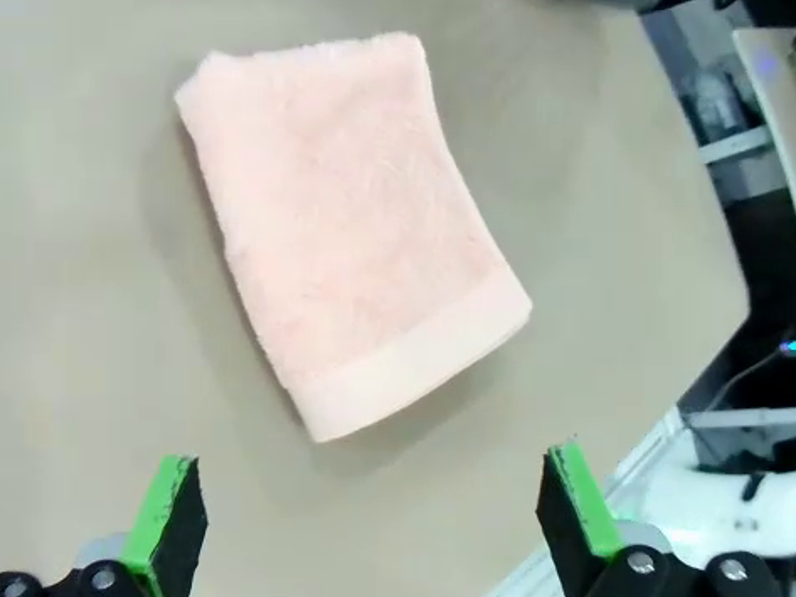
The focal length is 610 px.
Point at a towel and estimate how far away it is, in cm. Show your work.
Location: (342, 241)
Edge pixels: (279, 50), (425, 394)
Size in the image = √((425 - 279)² + (394 - 50)²) = 374 px
True size ≈ 24.2 cm
Distance = focal length × true size / size in the image = 610 × 24.2 / 374 = 39.5 cm
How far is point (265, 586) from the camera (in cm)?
36.6
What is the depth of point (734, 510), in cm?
67.5
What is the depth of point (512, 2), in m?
0.609
